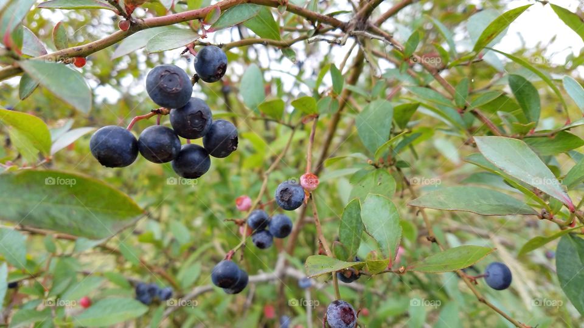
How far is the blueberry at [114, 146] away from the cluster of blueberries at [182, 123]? 18 mm
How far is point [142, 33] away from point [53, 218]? 46 mm
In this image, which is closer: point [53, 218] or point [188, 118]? point [53, 218]
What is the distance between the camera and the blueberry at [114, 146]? 102 mm
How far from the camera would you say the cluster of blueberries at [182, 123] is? 103 mm
